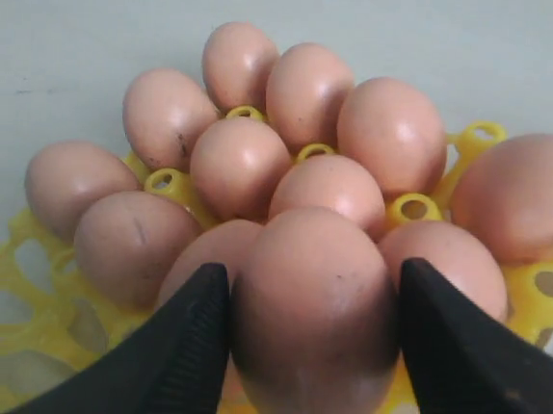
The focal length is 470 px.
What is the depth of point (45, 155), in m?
0.195
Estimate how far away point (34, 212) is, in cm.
19.6
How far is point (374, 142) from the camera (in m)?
0.173
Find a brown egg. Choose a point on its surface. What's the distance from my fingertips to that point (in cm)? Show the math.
Where the fingertips would meet: pixel (312, 298), depth ≈ 12.0 cm
Brown egg: pixel (314, 318), depth ≈ 9.9 cm
Forward = object depth - fingertip depth = 9.9 - 12.0 = -2.1 cm
Right of the fingertips ≈ 0.0 cm
Down from the fingertips ≈ -0.2 cm
Total distance = √(forward² + right² + down²) = √((-2.1)² + 0.0² + (-0.2)²) = 2.1 cm
